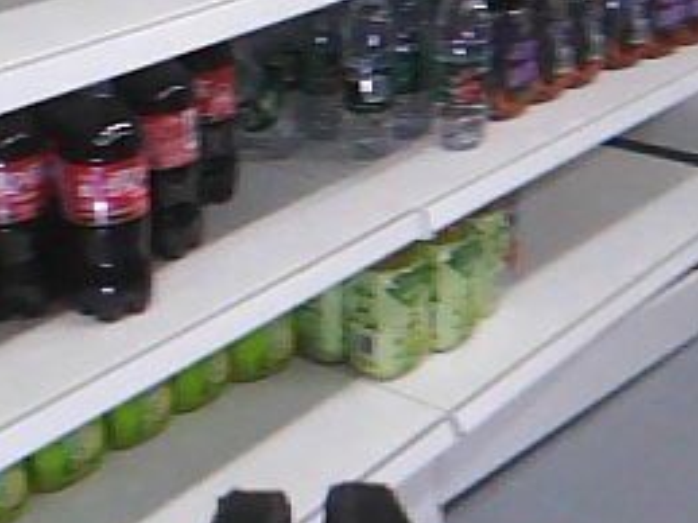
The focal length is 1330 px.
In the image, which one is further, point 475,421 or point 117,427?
point 475,421

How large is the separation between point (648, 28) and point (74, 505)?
1.077m

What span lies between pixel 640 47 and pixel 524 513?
2.321ft

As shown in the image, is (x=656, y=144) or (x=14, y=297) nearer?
(x=14, y=297)

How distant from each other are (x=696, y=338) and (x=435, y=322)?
59.0 centimetres

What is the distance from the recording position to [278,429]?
5.091ft

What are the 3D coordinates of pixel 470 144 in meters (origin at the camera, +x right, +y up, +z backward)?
(0.150, 0.146, -1.668)

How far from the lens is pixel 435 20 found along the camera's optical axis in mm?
1615

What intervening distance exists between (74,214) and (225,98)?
288 millimetres

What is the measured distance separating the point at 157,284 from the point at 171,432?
0.264 meters

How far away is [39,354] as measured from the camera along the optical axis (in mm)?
1207

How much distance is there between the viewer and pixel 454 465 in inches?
65.07

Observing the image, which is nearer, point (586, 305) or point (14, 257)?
point (14, 257)

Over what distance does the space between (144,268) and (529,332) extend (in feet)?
2.180

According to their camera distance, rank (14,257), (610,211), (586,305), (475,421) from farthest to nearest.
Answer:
(610,211) > (586,305) > (475,421) > (14,257)

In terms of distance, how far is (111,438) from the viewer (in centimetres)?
147.9

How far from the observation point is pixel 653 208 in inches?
83.33

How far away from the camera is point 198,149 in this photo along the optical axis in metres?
1.338

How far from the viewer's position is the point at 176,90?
131.4 cm

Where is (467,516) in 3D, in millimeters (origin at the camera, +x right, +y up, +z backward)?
(147, -320, -1686)

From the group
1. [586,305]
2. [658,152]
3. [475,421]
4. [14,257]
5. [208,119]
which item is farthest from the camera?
[658,152]

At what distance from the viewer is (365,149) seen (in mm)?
1648

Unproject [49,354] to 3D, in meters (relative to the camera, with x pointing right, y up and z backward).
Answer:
(-0.273, -0.085, -1.208)
